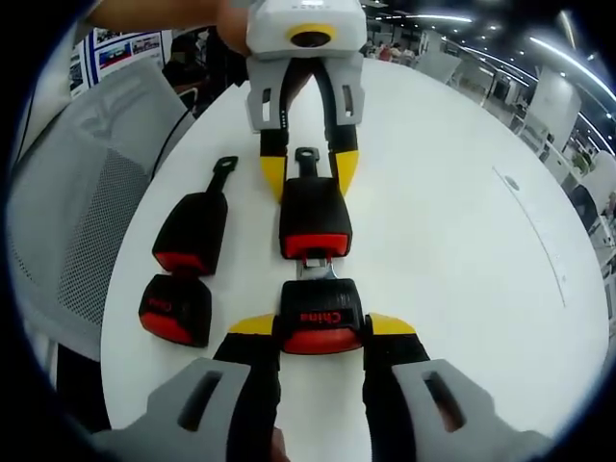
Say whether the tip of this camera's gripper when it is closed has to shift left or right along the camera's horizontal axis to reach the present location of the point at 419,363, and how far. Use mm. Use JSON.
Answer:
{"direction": "right", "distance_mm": 36}

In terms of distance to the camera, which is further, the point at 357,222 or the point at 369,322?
the point at 357,222

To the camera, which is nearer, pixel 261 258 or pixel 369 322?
pixel 369 322

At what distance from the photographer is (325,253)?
152 millimetres

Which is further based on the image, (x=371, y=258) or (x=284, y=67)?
(x=371, y=258)

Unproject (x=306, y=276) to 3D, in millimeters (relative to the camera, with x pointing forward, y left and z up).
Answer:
(148, 5, -35)

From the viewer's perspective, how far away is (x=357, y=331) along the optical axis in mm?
108

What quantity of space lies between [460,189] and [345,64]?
0.232 m

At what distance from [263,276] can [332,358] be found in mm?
81

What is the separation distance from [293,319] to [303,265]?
4.9 centimetres

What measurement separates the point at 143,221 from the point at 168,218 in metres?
0.083

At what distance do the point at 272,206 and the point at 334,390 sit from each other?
0.169 m

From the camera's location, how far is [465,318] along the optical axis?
0.434 ft

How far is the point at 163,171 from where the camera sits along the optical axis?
23.3 centimetres

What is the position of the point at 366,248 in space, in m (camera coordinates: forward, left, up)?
(0.175, -0.046, -0.017)

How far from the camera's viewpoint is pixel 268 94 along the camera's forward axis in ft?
0.444

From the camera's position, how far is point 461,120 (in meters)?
0.376

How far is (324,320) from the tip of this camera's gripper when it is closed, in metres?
0.017

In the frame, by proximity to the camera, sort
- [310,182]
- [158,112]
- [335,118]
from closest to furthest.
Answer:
[335,118], [310,182], [158,112]

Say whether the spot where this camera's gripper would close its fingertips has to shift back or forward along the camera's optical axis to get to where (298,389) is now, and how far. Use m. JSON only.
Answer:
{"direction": "back", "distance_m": 0.022}

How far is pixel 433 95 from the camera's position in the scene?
0.466 meters

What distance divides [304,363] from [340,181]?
150 millimetres

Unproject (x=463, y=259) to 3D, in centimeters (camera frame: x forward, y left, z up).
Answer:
(17.1, -15.7, -3.2)

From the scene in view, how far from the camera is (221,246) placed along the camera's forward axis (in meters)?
0.167

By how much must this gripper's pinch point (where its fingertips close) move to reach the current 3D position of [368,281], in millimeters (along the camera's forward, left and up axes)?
(30, -39, 20)

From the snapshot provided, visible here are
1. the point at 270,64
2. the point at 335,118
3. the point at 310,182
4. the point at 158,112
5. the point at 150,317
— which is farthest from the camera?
the point at 158,112

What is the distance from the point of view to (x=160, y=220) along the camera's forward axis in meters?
0.180
